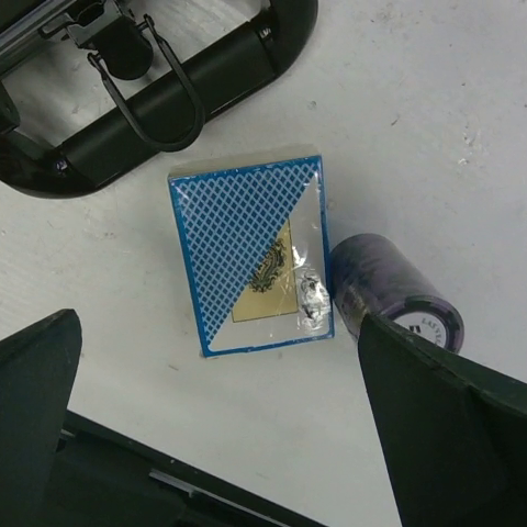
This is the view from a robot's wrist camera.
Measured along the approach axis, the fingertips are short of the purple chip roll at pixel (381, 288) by 30 millimetres.
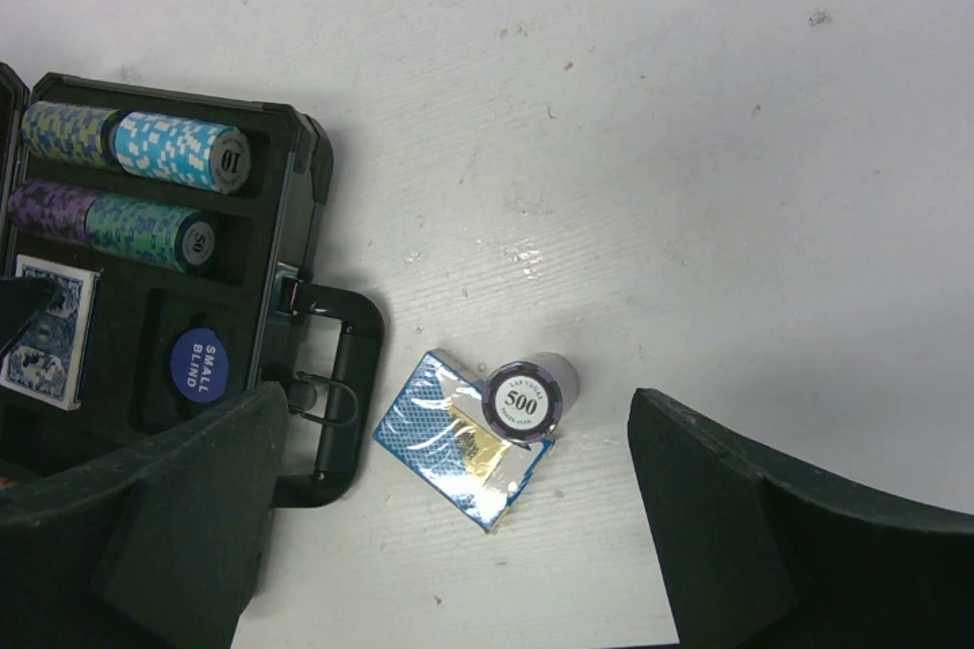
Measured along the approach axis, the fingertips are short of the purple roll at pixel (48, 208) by 207 millimetres.
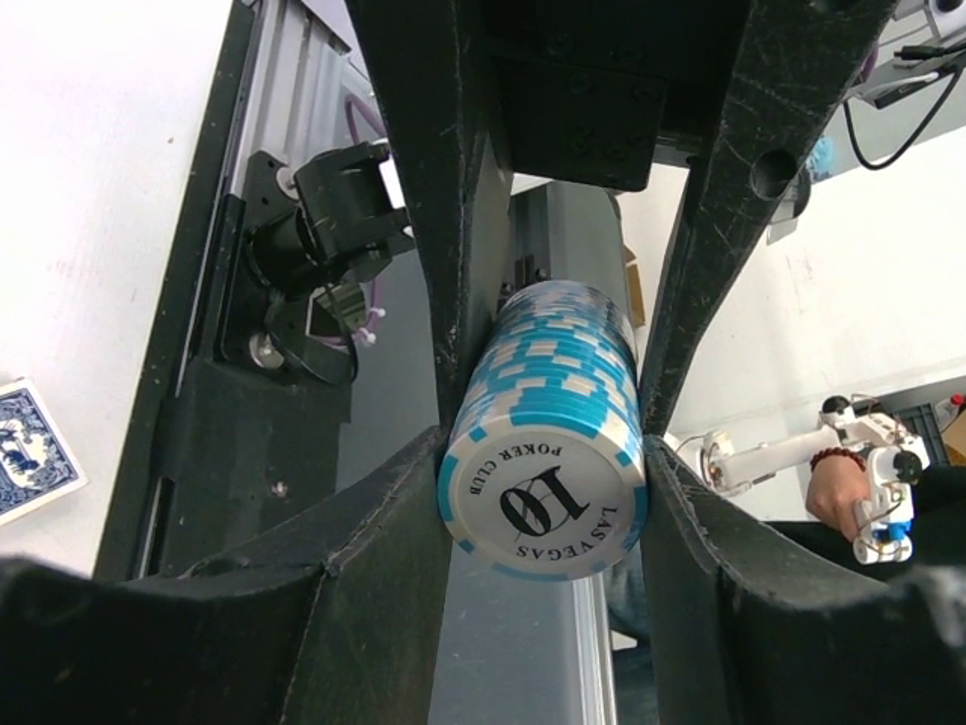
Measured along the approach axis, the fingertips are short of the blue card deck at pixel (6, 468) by 83 millimetres.
